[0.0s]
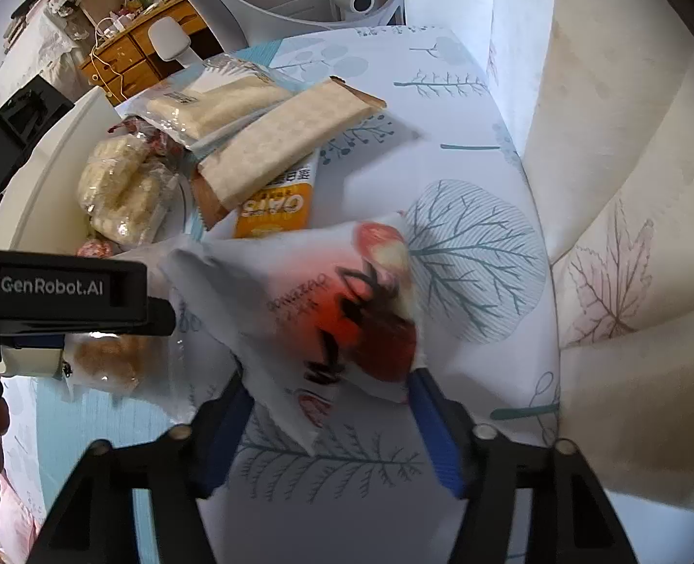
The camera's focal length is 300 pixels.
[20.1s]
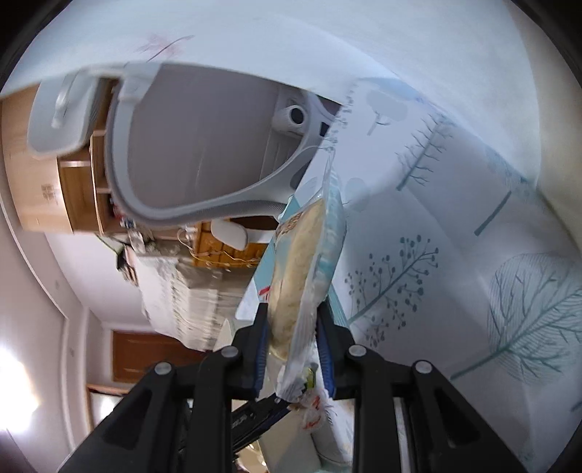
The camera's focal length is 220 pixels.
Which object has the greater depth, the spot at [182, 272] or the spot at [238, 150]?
the spot at [182, 272]
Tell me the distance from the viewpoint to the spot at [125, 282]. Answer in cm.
213.4 cm
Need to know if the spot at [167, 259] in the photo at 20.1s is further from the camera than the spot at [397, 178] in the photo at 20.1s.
yes
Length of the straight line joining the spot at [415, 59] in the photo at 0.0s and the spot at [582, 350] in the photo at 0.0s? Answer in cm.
27.4 cm
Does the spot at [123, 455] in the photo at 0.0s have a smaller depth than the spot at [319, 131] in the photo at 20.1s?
yes
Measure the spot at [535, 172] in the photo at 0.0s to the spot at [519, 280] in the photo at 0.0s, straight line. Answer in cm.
7.2 cm
